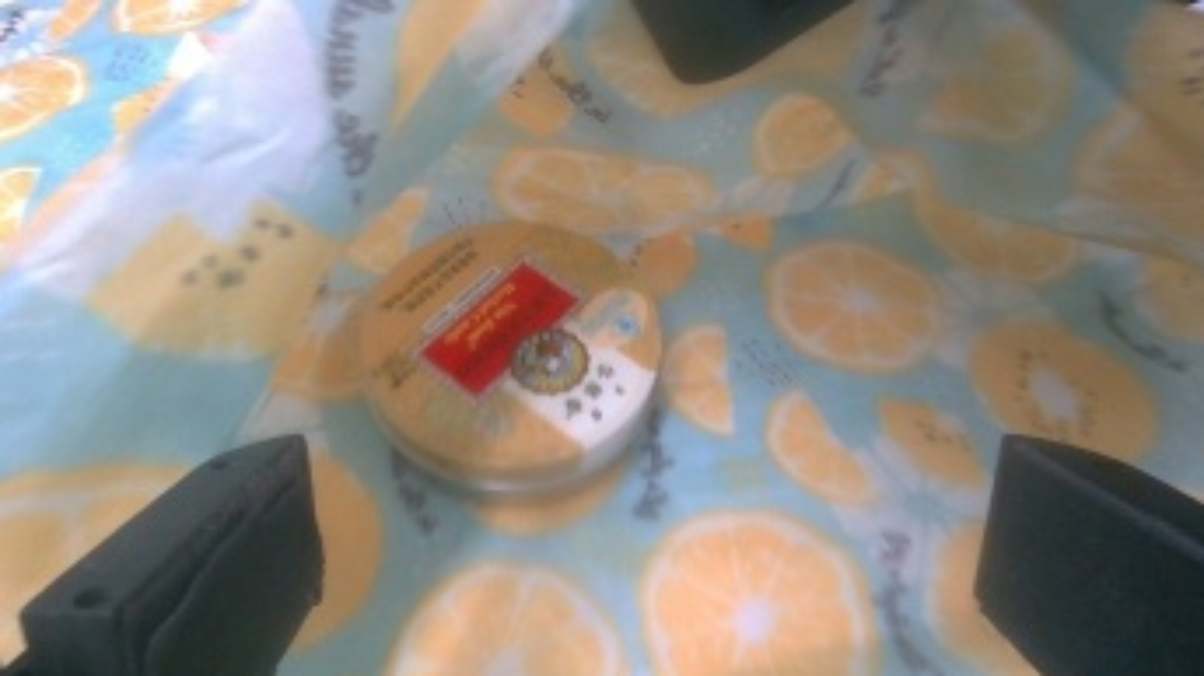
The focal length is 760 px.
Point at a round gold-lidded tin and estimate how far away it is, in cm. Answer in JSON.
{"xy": [512, 341], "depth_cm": 17.2}
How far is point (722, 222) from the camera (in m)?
0.224
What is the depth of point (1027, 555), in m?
0.085
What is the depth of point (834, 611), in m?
0.166
